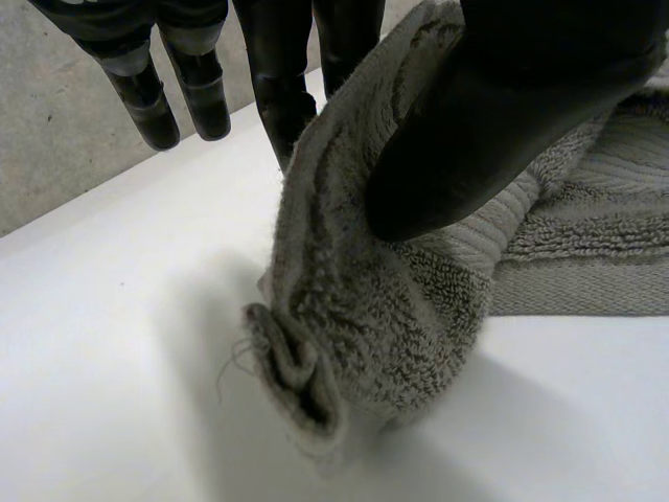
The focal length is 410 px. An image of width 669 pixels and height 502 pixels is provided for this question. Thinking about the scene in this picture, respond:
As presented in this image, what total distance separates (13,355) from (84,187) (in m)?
0.36

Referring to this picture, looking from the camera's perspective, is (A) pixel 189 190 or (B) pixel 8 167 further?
(B) pixel 8 167

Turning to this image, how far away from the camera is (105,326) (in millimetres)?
258

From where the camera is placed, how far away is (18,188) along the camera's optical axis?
0.52 m

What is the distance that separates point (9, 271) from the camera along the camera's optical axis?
398 millimetres

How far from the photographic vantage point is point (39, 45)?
495 mm

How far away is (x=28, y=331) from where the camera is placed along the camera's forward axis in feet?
0.94

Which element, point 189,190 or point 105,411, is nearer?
point 105,411

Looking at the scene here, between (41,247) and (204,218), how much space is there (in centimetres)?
21.9

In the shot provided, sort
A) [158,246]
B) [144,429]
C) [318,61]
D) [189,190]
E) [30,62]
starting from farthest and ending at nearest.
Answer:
[318,61], [30,62], [189,190], [158,246], [144,429]

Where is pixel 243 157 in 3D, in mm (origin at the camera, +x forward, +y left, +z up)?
(431, 97, 102)

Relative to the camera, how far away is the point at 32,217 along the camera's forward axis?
0.54 meters

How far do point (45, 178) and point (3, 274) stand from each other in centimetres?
19.0

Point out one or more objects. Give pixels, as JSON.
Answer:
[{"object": "towel", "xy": [355, 346]}]

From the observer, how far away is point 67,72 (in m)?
0.52

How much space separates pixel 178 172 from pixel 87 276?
18.6cm

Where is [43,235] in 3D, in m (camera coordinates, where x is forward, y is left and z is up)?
(0.460, 0.330, 0.021)

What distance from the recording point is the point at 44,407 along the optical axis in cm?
21.8
